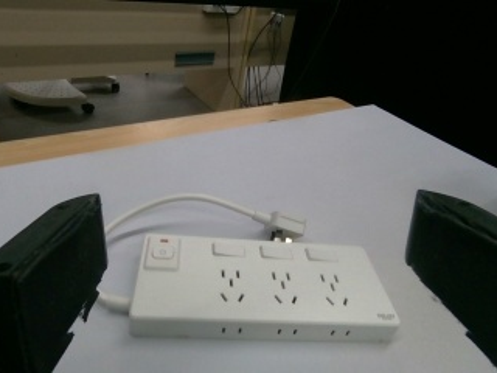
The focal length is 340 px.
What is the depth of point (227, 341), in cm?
26.0
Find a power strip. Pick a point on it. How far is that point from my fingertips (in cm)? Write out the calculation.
Where the fingertips would meet: at (251, 205), depth: about 11.2 cm
Power strip: at (224, 288), depth: about 27.0 cm
Forward = object depth - fingertip depth = 27.0 - 11.2 = 15.8 cm
Right of the fingertips: about -0.6 cm
Down from the fingertips: about 7.6 cm
Distance = sqrt(forward^2 + right^2 + down^2) = sqrt(15.8^2 + (-0.6)^2 + 7.6^2) = 17.5 cm
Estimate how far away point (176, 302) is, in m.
0.255
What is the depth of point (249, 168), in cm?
46.3
